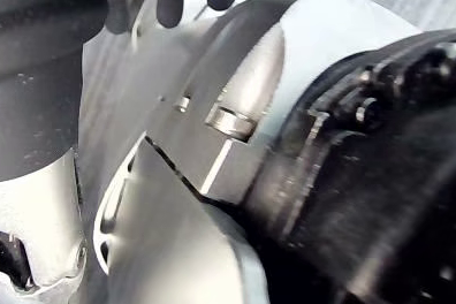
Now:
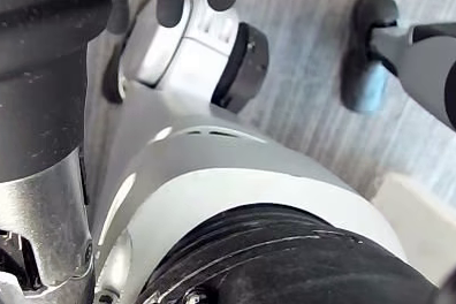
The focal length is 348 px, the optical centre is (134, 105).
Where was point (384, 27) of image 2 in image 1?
hidden
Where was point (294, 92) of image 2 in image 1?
hidden
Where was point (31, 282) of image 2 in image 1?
on the gripper
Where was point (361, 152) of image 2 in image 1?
hidden
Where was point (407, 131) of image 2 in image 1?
hidden
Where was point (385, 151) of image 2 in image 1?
hidden
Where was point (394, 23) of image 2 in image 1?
hidden
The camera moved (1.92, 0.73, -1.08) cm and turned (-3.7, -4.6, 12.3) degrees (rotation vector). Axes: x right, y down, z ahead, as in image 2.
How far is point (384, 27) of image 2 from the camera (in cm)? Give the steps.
Same point in image 1: hidden, so can't triangulate
Depth: about 52.3 cm
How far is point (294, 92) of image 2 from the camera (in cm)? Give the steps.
Same point in image 1: hidden, so can't triangulate
Depth: about 60.8 cm
